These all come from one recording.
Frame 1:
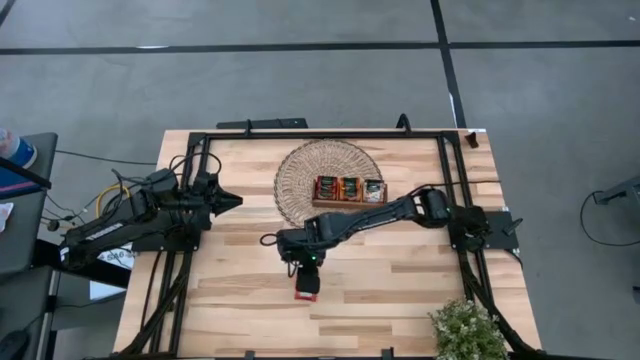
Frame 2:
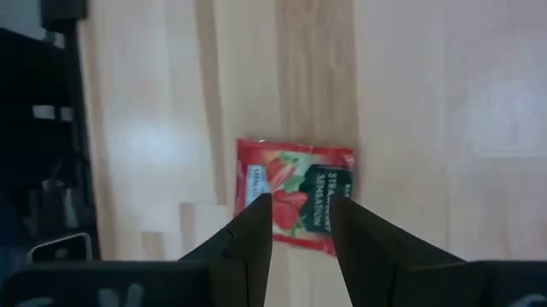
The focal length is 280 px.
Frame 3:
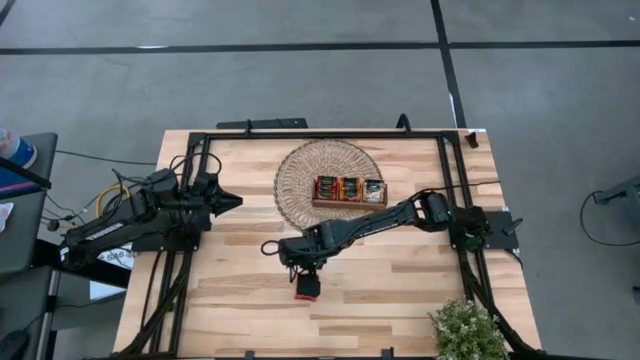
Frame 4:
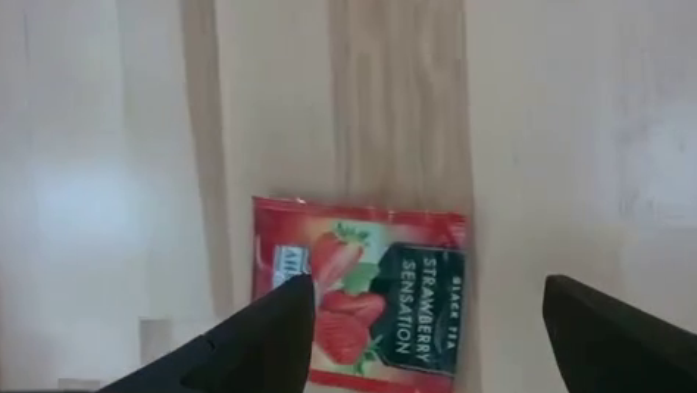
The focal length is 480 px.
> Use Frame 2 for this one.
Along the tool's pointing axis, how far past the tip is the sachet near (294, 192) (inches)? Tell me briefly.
Something like 2.0 inches.
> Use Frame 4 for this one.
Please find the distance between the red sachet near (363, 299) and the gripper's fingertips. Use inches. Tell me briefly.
Approximately 2.1 inches.
